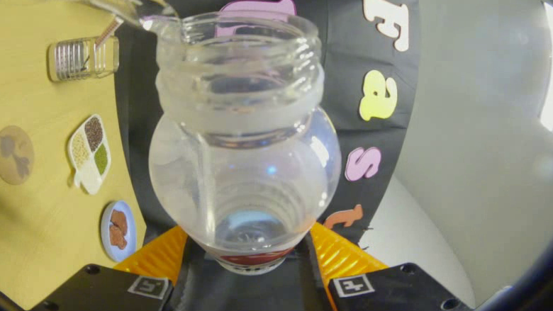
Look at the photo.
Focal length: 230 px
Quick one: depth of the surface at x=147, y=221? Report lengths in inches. Maybe 31.6 in.
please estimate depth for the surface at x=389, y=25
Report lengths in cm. Around 83.3 cm.
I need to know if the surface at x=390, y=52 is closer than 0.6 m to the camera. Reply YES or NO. NO
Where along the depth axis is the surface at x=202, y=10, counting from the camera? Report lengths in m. It's about 0.605 m away.
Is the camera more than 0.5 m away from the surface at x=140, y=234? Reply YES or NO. YES
